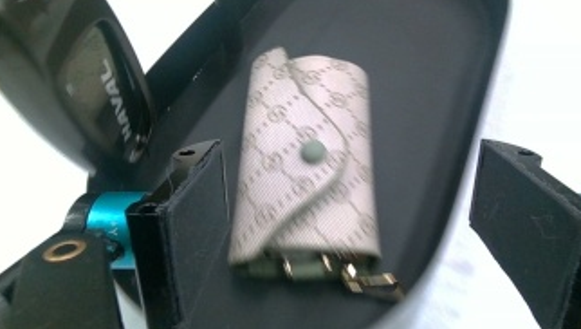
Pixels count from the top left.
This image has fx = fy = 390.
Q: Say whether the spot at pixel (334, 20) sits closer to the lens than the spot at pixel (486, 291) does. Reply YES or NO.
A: NO.
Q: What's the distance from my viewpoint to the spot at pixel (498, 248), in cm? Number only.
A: 9.4
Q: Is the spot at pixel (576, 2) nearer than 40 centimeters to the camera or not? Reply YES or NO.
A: YES.
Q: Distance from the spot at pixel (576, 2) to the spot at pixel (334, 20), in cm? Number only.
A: 18.1
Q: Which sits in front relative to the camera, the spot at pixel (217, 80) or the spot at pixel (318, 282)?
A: spot at pixel (318, 282)
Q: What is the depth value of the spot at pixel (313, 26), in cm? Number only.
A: 25.7
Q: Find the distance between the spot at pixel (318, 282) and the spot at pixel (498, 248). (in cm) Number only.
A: 9.1
